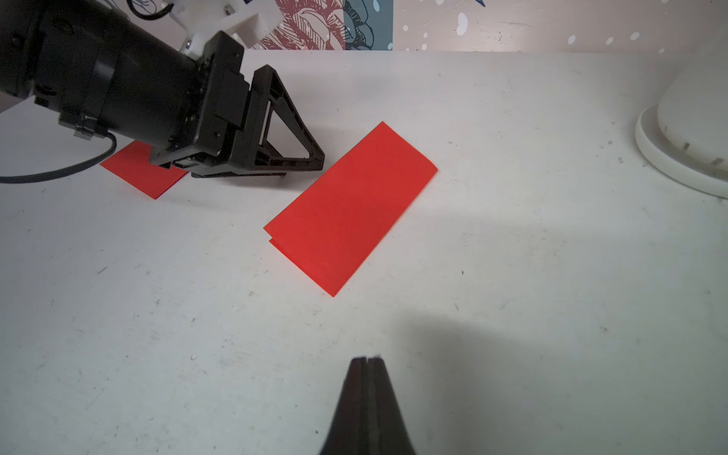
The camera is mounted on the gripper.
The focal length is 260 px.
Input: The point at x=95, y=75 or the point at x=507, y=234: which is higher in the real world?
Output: the point at x=95, y=75
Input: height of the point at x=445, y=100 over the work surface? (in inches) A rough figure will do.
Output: approx. 0 inches
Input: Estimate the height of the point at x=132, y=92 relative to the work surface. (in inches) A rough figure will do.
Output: approx. 5 inches
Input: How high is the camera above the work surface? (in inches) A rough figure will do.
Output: approx. 7 inches
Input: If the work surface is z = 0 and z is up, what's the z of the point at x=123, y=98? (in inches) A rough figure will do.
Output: approx. 4 inches
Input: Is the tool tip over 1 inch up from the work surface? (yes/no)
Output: yes
